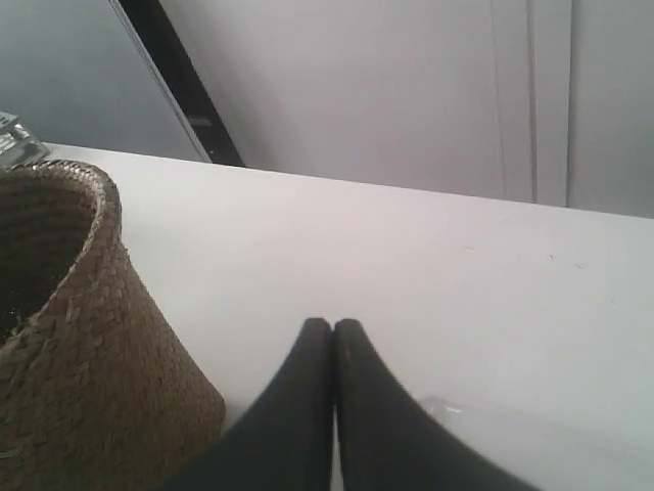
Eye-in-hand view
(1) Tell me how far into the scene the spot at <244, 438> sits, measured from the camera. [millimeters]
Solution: It's 70 millimeters away.
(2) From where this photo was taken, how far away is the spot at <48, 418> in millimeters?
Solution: Its depth is about 219 millimeters.
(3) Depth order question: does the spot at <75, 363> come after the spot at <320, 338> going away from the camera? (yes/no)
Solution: yes
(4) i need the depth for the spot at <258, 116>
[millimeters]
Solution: The spot at <258, 116> sits about 1111 millimeters away.
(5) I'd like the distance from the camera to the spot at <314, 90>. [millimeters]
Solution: 971 millimeters, roughly.
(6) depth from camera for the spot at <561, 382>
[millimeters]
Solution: Roughly 384 millimeters.
